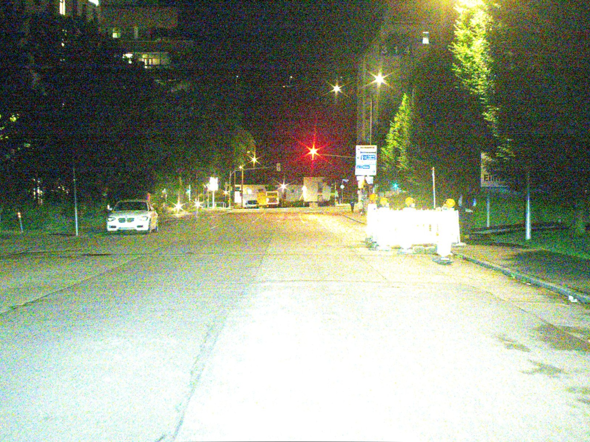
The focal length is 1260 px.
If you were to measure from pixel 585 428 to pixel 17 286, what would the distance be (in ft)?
44.4

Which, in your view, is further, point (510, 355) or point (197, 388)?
point (510, 355)

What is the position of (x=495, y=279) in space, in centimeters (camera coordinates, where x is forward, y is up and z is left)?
(2316, -106, -367)

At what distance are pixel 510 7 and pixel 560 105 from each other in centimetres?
387

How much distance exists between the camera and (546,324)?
15049 mm

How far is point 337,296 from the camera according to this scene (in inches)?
726

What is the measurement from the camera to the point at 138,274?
23467 mm

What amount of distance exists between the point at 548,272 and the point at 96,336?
1266 centimetres

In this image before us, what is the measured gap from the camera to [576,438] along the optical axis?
26.7ft

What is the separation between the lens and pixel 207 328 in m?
14.0

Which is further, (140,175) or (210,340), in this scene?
(140,175)

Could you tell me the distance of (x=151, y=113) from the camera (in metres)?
70.0

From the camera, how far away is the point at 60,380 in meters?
10.1

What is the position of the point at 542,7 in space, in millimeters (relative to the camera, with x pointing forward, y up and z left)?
(25251, 4243, -4950)

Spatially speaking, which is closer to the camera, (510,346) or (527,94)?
(510,346)

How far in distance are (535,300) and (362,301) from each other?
2.73 meters

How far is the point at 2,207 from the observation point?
4776 cm

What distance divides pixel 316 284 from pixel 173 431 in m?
12.8

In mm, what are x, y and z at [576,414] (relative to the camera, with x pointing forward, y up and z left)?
(8951, -1360, -1987)

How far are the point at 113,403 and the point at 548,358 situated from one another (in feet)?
15.5

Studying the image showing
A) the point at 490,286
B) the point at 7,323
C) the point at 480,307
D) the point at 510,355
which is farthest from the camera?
the point at 490,286

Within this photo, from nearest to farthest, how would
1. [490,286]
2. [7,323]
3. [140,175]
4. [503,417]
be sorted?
[503,417]
[7,323]
[490,286]
[140,175]

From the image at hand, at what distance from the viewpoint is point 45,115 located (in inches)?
2238
